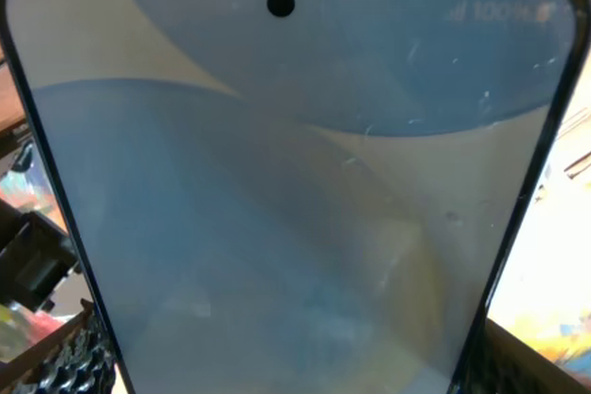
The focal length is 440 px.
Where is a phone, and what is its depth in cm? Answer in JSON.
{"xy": [295, 102], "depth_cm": 6.3}
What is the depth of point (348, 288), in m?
0.081
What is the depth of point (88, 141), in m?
0.067
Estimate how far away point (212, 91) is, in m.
0.063
